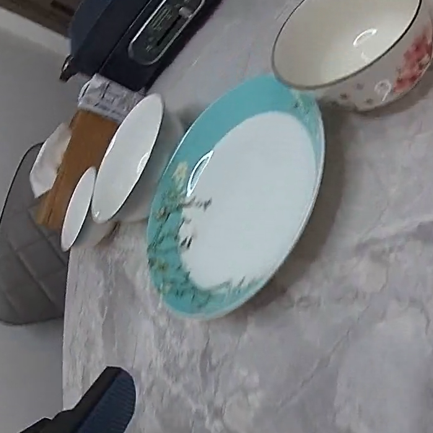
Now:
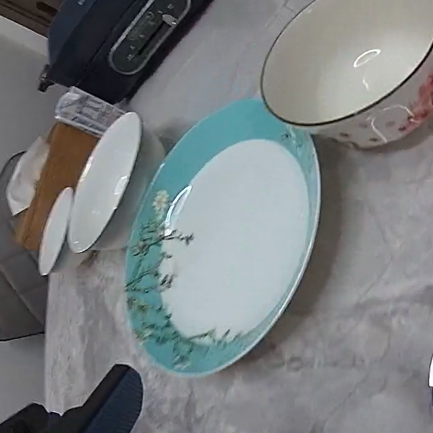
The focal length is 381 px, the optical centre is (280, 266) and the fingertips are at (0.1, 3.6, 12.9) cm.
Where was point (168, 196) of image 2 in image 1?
[188, 166]
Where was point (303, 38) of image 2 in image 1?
[307, 20]
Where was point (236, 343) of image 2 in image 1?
[249, 289]
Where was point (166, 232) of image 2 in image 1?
[185, 200]
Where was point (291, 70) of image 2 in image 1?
[298, 48]
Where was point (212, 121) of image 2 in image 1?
[228, 97]
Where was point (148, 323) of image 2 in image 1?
[168, 279]
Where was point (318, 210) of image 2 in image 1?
[322, 166]
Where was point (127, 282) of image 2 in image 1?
[148, 245]
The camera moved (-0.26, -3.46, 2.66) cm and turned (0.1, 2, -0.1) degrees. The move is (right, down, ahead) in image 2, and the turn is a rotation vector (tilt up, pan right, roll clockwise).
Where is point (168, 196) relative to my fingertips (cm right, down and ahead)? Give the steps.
Match in image 1: (188, 166)
Lens distortion: small
With the camera's turn undone = (188, 166) rotated by (-0.1, -2, 0.1) degrees = (174, 166)
Shift in y = 166 - 196 = -30 px
Pixels from centre = 166 - 266 = -100 px
Depth = (focal length × move down - pixels from centre × move ahead) / shift = (381 × (-3.46) - (-100) × 2.66) / (-30) = (-1318.26 - (-266)) / (-30) = -1052.26 / (-30) = 35.1 cm
Right of the camera ≈ -10.8 cm
Down from the camera ≈ -6.7 cm
From the fingertips = (right, down, depth) - fingertips = (-10.8, -6.7, 35.1) - (0.1, 3.6, 12.9) = (-10.9, -10.3, 22.2) cm
Between the fingers? no
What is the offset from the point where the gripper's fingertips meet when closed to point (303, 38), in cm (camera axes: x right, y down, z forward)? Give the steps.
Match in image 1: (307, 20)
Lens distortion: too large to triangulate
Depth ≈ 22.6 cm
Right of the camera ≈ 1.5 cm
Down from the camera ≈ -15.5 cm
From the fingertips = (right, down, depth) - fingertips = (1.5, -15.5, 22.6) - (0.1, 3.6, 12.9) = (1.4, -19.1, 9.7) cm
Between the fingers? no
